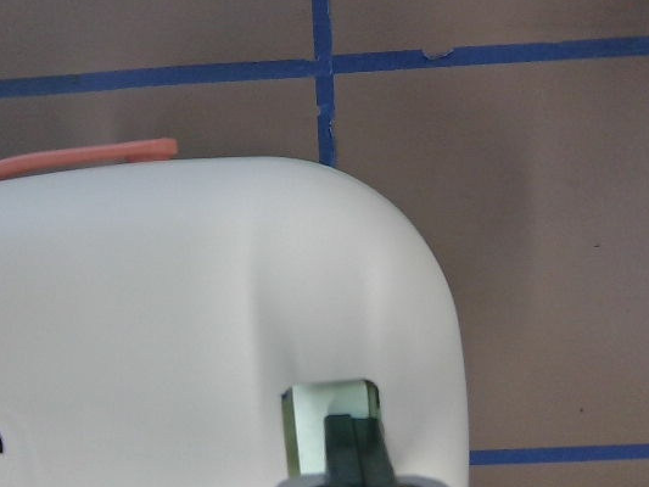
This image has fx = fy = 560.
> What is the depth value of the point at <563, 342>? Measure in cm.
about 33.3 centimeters
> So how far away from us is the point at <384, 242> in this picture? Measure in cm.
about 19.2 centimeters
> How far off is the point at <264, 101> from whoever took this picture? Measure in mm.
about 313 millimeters
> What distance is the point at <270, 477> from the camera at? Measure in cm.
about 19.2 centimeters
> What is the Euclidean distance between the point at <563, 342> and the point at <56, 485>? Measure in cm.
about 27.3 centimeters
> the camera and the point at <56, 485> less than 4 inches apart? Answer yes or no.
no
